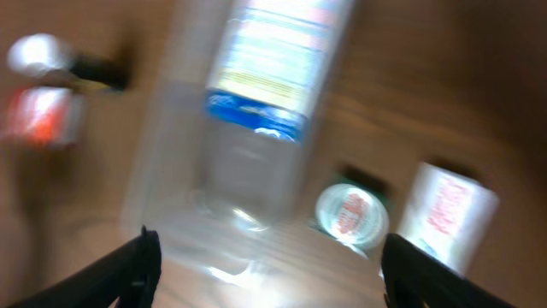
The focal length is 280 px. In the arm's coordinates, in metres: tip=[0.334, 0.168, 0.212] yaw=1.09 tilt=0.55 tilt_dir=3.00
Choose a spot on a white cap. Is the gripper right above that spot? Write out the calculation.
White cap: at (38, 55)
Where the gripper would land: (312, 201)
Offset right in the image ≈ -0.251 m
Offset up in the image ≈ 0.143 m
Image right, in the arm's axes = (cos(yaw), sin(yaw)) = (cos(1.09), sin(1.09)) = (0.462, 0.887)
Image up, in the arm's axes = (-sin(yaw), cos(yaw)) = (-0.887, 0.462)
Move = offset right * image right + offset up * image up = -0.251 * (0.462, 0.887) + 0.143 * (-0.887, 0.462) = (-0.243, -0.157) m
New position = tip + move = (0.334, 0.168) + (-0.243, -0.157) = (0.091, 0.011) m
Length of the move = sqrt((-0.243)^2 + (-0.157)^2) = 0.289 m
Lined up (within 0.02 m)? 0.289 >= 0.02, so no
